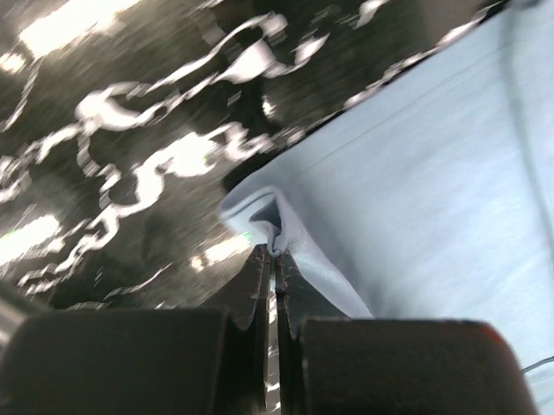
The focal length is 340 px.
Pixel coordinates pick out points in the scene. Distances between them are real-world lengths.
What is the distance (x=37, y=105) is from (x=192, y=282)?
138mm

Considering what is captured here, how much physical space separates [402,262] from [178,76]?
192 millimetres

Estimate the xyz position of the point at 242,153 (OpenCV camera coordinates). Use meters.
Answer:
(-0.019, -0.030, 0.190)

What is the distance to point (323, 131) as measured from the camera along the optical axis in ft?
0.62

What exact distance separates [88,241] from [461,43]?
237 mm

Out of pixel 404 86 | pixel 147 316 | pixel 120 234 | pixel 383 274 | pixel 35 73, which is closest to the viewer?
pixel 147 316

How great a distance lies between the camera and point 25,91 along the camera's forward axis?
158 millimetres

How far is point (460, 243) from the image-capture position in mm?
247

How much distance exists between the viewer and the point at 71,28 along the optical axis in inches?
5.80

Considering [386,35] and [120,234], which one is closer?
[386,35]

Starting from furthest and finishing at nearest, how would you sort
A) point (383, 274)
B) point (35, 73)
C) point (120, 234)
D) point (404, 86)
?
1. point (383, 274)
2. point (120, 234)
3. point (404, 86)
4. point (35, 73)

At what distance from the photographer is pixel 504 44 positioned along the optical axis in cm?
17.8

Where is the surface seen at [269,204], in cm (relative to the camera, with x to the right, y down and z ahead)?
(-0.4, -0.2, 19.8)

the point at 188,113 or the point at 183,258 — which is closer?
the point at 188,113

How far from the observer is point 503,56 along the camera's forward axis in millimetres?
182

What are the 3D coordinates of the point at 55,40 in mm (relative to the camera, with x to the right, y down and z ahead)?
(-97, -73, 149)

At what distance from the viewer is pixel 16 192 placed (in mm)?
183

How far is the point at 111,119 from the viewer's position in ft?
0.56

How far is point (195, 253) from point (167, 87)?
106 millimetres

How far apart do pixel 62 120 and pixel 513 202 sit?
11.11 inches

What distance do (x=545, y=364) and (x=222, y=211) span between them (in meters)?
0.37

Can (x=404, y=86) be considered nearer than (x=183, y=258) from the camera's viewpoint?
Yes

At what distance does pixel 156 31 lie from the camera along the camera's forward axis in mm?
152
